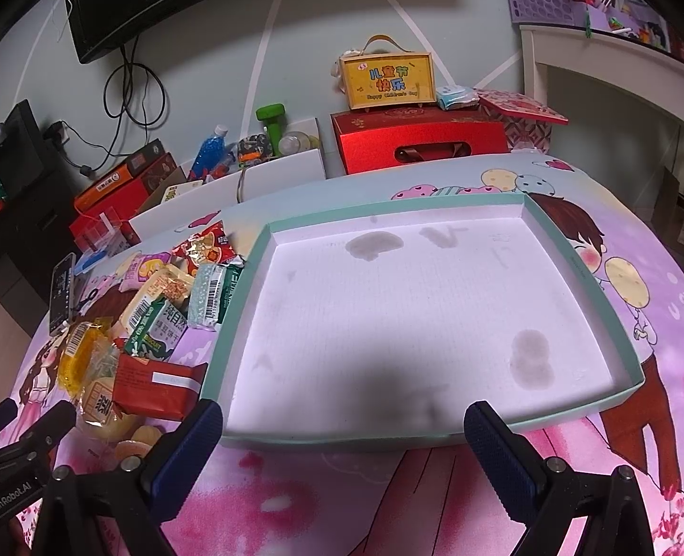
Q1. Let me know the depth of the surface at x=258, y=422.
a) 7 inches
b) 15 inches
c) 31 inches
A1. a

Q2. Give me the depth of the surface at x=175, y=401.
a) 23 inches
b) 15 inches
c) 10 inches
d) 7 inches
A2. d

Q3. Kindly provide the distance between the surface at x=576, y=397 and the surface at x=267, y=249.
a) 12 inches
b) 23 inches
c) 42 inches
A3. a

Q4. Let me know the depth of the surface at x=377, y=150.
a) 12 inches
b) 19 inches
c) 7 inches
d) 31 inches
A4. b

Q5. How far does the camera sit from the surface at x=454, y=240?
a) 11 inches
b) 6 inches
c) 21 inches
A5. a

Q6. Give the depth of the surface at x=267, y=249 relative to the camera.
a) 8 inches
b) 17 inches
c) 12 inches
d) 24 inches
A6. c

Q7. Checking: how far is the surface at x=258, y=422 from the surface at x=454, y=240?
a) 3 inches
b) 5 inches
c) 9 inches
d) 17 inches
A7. c

